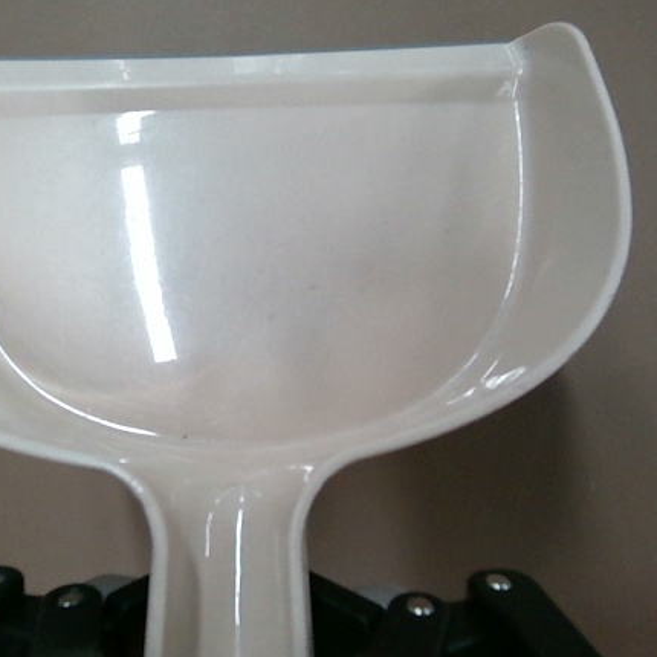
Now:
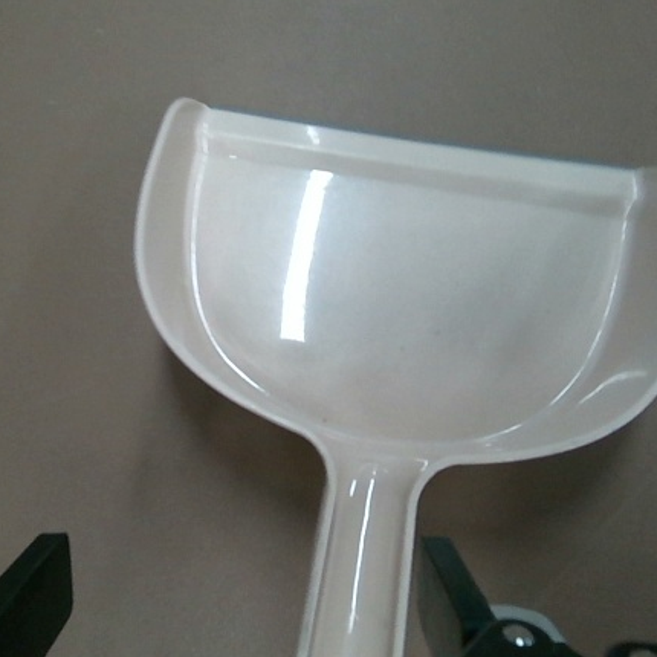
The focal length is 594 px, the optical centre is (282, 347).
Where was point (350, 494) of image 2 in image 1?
moved
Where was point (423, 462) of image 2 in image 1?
moved
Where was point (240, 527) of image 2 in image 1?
hidden
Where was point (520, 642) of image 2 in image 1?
on the gripper
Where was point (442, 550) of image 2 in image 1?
on the gripper
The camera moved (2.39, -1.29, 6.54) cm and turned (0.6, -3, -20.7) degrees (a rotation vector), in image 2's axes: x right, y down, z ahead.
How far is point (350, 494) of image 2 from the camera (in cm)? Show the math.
Same point in image 1: it moved, so can't triangulate
Estimated depth ≈ 20.8 cm
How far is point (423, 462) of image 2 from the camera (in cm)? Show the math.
Same point in image 1: it moved, so can't triangulate
Estimated depth ≈ 22.1 cm
